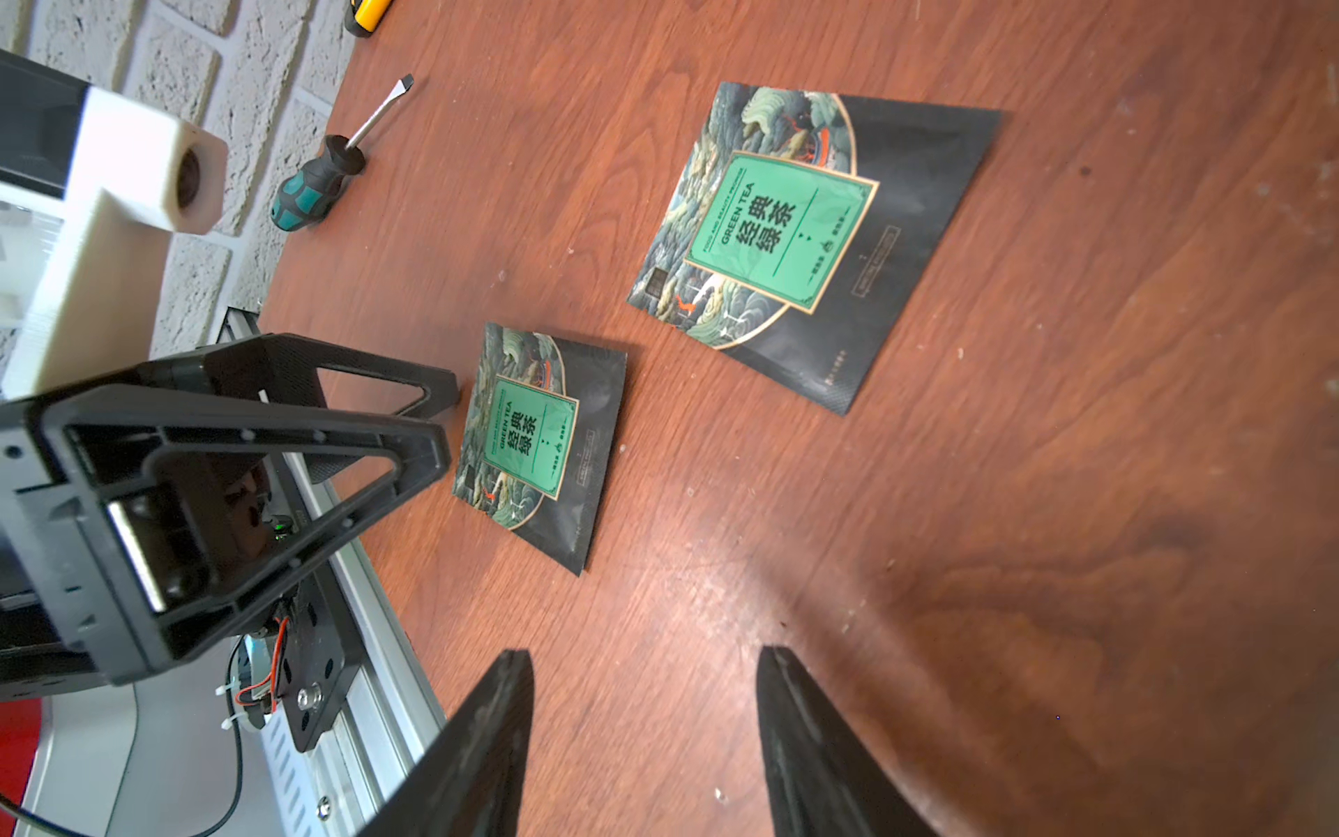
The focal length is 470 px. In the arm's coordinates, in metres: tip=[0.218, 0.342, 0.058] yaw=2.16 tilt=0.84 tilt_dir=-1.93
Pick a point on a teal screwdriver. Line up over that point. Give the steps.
Teal screwdriver: pixel (309, 193)
Where the gripper would land: (746, 626)
Gap right in the picture ≈ -0.325 m
Gap up in the picture ≈ 0.240 m
Picture right, in the arm's axes = (cos(yaw), sin(yaw)) = (cos(2.16), sin(2.16)) = (-0.556, 0.831)
Picture up, in the arm's axes = (-sin(yaw), cos(yaw)) = (-0.831, -0.556)
Move = gap right × picture right + gap up × picture up = -0.325 × (-0.556, 0.831) + 0.240 × (-0.831, -0.556) = (-0.019, -0.404) m
New position = tip + move = (0.218, 0.342) + (-0.019, -0.404) = (0.199, -0.062) m
Length of the move = √((-0.019)² + (-0.404)²) = 0.404 m
Lined up to begin with (within 0.02 m)? 0.404 ≥ 0.02, so no
